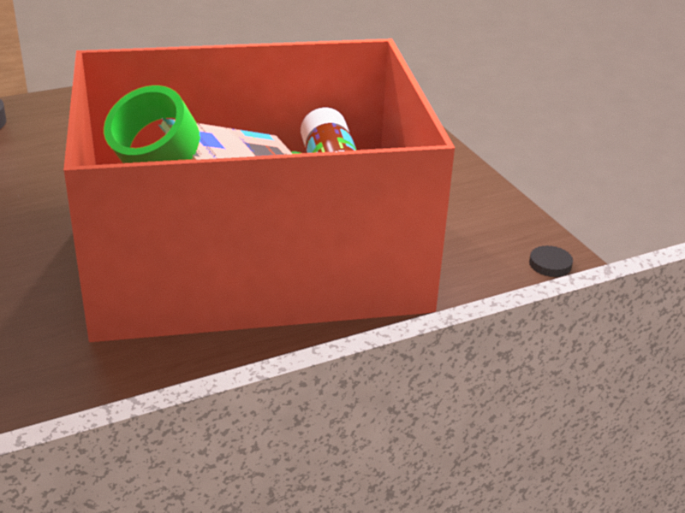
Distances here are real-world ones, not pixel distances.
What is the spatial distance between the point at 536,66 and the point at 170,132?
3.268m

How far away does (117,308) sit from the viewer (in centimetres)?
106.0

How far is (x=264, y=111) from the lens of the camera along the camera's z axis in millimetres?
1282

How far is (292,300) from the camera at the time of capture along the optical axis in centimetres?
109.8

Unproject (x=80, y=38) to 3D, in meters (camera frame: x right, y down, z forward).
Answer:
(-1.118, -0.932, 4.141)

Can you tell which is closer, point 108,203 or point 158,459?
point 158,459

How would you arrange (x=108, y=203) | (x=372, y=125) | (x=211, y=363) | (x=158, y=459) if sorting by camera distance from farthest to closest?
(x=372, y=125) → (x=211, y=363) → (x=108, y=203) → (x=158, y=459)

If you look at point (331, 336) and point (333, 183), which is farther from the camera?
point (331, 336)

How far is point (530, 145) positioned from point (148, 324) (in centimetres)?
260.7

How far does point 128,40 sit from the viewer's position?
4145 millimetres

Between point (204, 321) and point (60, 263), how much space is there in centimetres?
23.1

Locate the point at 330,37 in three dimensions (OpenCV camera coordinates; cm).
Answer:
(-5.5, -96.5, 425.6)

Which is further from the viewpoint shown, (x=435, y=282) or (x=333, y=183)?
(x=435, y=282)

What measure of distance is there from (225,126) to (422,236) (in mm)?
352

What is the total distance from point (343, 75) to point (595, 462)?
1.921ft

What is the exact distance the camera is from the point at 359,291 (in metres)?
1.108

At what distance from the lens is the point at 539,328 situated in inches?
33.50

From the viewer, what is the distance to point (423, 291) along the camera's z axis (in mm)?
1126

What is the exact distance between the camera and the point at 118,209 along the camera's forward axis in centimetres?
99.0

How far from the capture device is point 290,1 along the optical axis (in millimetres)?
4606

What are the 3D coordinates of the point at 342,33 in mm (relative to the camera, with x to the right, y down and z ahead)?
(-2, -989, 4294)

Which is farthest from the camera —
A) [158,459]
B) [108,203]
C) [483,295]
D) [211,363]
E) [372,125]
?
[372,125]
